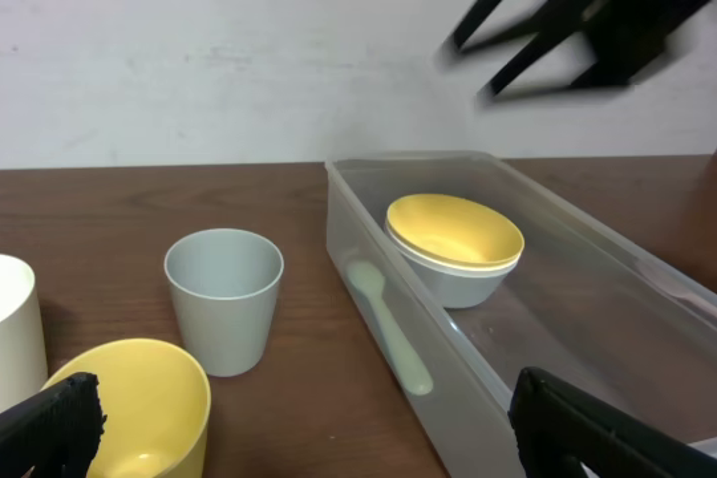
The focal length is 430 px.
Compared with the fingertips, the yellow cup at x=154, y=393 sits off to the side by 77 mm left.
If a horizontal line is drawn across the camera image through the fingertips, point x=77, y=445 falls below it.
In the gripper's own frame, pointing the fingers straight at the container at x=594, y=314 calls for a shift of 231 mm right and 126 mm down.
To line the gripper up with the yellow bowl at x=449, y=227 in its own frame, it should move 148 mm right and 102 mm down.
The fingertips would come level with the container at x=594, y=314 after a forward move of 204 mm.
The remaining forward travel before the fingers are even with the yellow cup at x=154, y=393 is 101 mm.
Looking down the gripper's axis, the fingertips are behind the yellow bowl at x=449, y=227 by 312 mm.
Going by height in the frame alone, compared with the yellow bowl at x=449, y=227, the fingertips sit lower.
